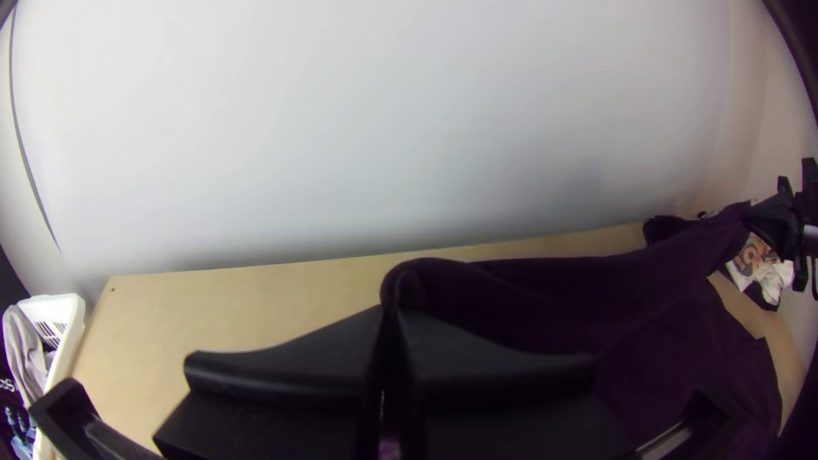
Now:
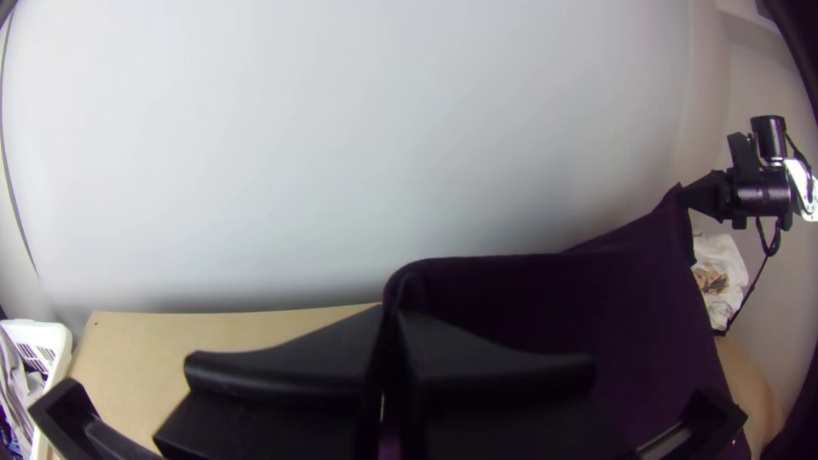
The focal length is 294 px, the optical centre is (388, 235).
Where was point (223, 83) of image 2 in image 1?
[253, 8]
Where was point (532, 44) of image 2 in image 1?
out of view
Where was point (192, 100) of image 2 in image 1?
[217, 30]
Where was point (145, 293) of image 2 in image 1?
[171, 254]
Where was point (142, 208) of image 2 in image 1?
[164, 157]
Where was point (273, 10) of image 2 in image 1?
out of view
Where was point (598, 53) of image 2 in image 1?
out of view
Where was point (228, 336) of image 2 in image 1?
[262, 292]
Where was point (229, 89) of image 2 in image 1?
[261, 14]
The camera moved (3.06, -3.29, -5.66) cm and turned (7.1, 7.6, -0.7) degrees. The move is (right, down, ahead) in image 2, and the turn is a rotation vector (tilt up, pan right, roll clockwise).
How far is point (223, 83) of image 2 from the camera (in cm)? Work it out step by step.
Match in image 1: (253, 8)
Lens distortion: too large to triangulate
Depth ~ 29.3 cm
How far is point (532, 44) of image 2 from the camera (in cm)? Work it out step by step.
Match in image 1: out of view, so can't triangulate
Depth ~ 35.9 cm
